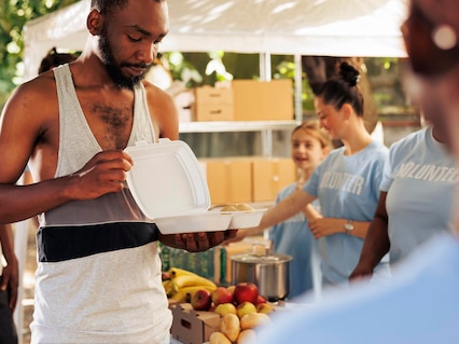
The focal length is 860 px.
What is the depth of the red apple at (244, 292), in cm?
394.9
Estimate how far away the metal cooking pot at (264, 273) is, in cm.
439.1
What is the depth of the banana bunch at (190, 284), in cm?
445.3
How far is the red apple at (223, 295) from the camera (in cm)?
398.6
